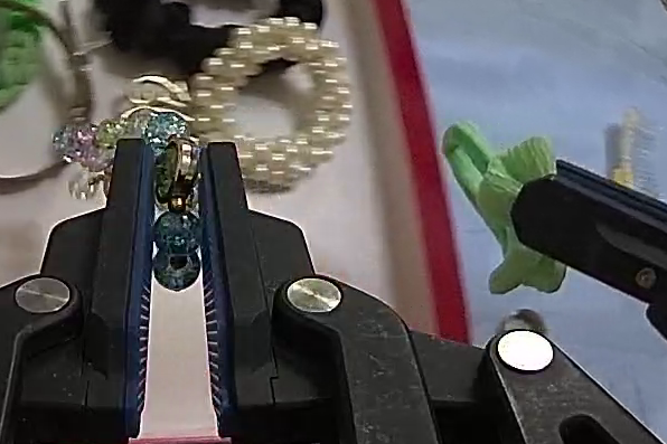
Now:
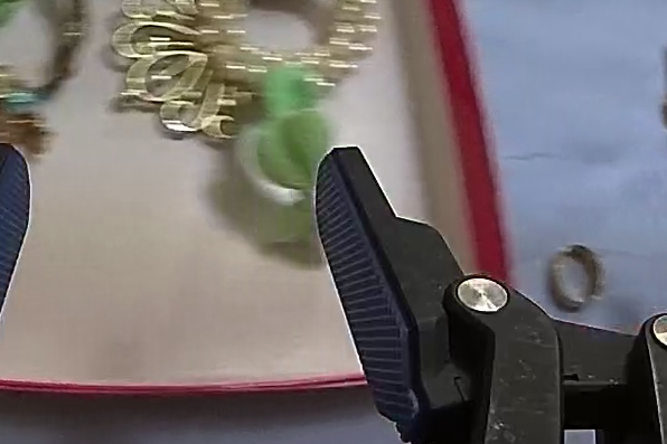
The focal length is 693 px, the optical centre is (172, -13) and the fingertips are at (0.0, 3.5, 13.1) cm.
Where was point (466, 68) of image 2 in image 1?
[431, 155]
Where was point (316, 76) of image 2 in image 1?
[297, 162]
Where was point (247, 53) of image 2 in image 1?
[237, 140]
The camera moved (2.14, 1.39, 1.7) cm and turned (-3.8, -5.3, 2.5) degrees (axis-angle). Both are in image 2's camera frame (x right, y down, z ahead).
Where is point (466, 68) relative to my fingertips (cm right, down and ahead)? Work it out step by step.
Match in image 1: (431, 155)
Lens distortion: noticeable, but triangulation still works here
Corrected for the turn = (431, 155) rotated by (3.8, 5.3, -2.5) degrees = (509, 100)
Shift in x = 509 - 466 = 43 px
Pixels from centre = 509 - 172 = 337 px
Depth = (focal length * move right - pixels from centre * move ahead) / shift = (693 * 2.14 - 337 * 1.7) / 43 = (1483.02 - 572.9) / 43 = 910.12 / 43 = 21.2 cm
Right of the camera ~ 9.6 cm
Down from the camera ~ 2.7 cm
Offset = (right, down, depth) - fingertips = (9.6, 2.7, 21.2) - (0.0, 3.5, 13.1) = (9.6, -0.8, 8.1) cm
Between the fingers? no
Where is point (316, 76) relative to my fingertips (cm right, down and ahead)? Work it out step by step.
Match in image 1: (297, 162)
Lens distortion: small
Corrected for the turn = (297, 162) rotated by (3.8, 5.3, -2.5) degrees = (369, 110)
Shift in x = 369 - 316 = 53 px
Pixels from centre = 369 - 172 = 197 px
Depth = (focal length * move right - pixels from centre * move ahead) / shift = (693 * 2.14 - 197 * 1.7) / 53 = (1483.02 - 334.9) / 53 = 1148.12 / 53 = 21.7 cm
Right of the camera = (x - centre x) * depth / focal length = (316 - 172) * 21.7 / 693 = 4.5 cm
Down from the camera = (y - centre y) * depth / focal length = (76 - (-13)) * 21.7 / 693 = 2.8 cm
Offset = (right, down, depth) - fingertips = (4.5, 2.8, 21.7) - (0.0, 3.5, 13.1) = (4.5, -0.7, 8.6) cm
Between the fingers? no
